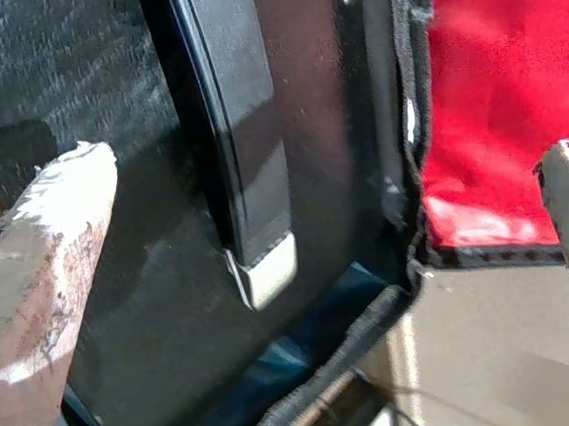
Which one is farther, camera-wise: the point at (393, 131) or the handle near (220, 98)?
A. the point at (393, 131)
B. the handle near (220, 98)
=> A
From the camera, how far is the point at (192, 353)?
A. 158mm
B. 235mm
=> B
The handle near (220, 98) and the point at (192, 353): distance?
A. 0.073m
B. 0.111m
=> B
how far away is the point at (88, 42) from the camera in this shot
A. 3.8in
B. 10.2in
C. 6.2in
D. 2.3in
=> C
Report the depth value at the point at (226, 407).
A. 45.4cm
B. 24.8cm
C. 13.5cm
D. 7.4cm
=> B
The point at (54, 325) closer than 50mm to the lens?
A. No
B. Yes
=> A
